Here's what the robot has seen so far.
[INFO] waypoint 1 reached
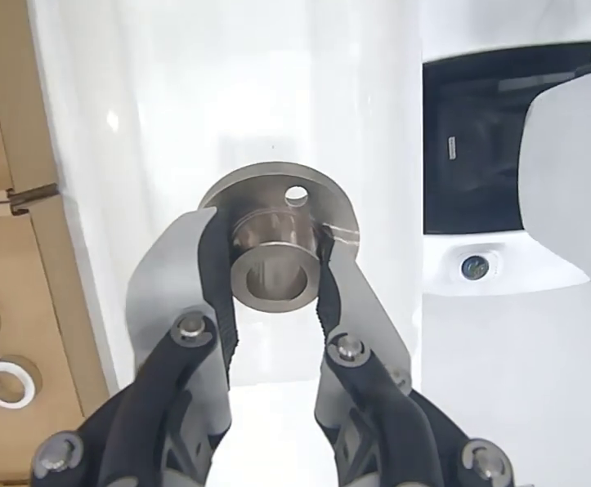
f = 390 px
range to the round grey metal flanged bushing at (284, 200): 129 mm
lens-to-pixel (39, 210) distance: 263 mm
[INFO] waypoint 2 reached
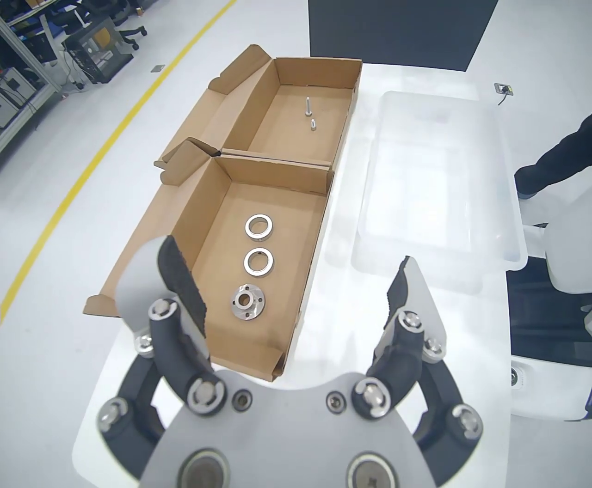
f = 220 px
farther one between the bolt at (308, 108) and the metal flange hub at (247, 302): the bolt
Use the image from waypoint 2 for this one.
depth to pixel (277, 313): 344 mm
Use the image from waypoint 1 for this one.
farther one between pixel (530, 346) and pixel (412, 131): pixel (530, 346)
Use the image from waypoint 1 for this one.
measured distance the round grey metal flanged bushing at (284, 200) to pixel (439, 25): 658 mm
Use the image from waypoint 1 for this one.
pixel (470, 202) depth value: 765 mm
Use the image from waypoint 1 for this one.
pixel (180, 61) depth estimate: 290 mm
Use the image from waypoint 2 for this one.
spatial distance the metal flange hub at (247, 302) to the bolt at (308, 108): 449 mm
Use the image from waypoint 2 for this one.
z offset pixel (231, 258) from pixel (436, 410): 323 mm
